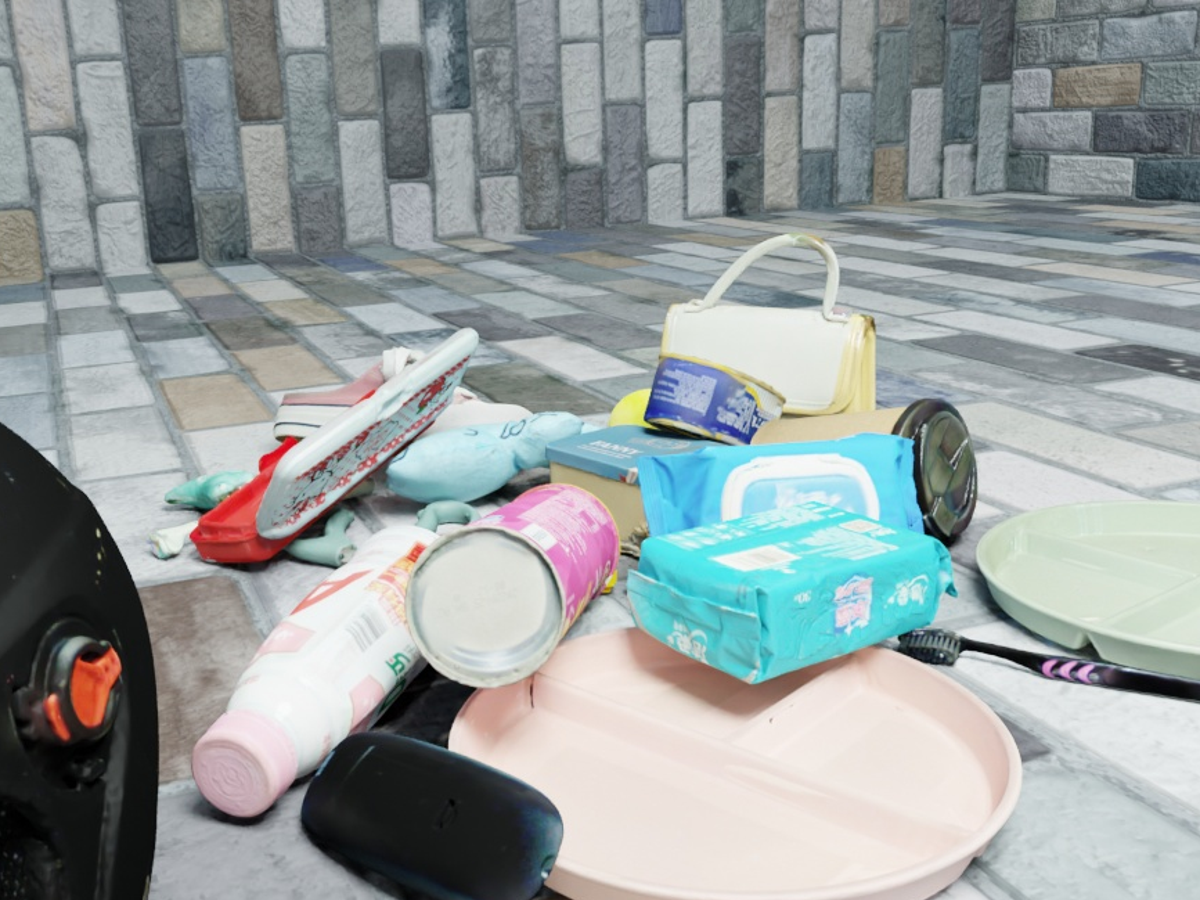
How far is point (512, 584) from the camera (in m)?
0.593
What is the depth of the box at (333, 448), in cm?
84.7
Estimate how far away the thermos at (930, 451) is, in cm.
82.7
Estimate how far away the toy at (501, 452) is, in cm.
91.0
